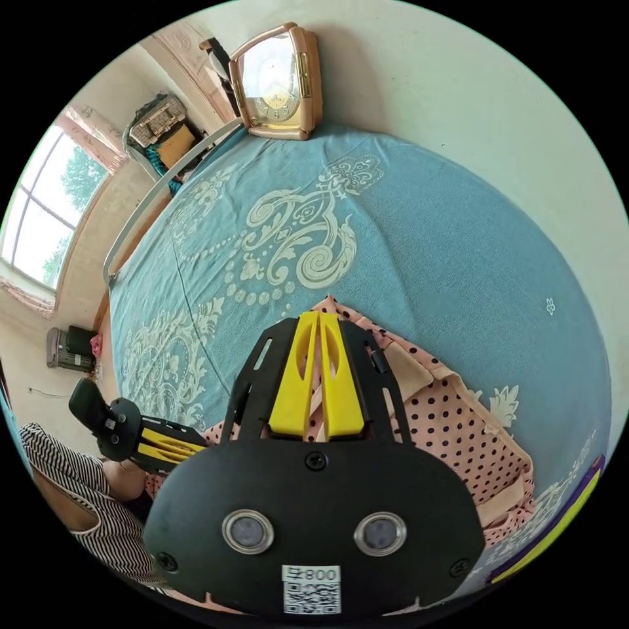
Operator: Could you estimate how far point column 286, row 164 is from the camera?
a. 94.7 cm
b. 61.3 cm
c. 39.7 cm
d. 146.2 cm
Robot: c
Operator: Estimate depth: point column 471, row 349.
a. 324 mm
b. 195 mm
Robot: b
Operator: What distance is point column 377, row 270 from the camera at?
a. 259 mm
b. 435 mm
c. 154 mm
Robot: a
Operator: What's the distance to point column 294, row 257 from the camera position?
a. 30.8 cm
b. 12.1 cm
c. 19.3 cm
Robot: a
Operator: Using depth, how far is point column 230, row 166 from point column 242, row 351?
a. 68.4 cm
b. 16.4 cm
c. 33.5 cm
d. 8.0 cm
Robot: a
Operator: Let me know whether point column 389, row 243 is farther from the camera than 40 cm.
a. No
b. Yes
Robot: a
